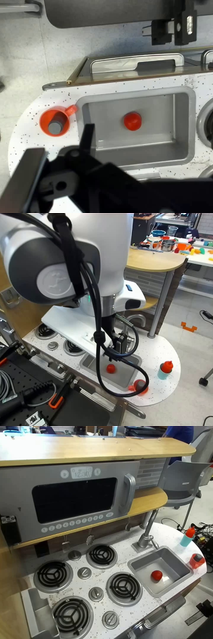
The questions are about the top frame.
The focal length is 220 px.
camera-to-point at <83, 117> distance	45.9 cm
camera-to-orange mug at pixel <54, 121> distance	41.7 cm
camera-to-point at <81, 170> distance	10.0 cm
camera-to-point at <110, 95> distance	45.0 cm
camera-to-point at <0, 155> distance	114.6 cm
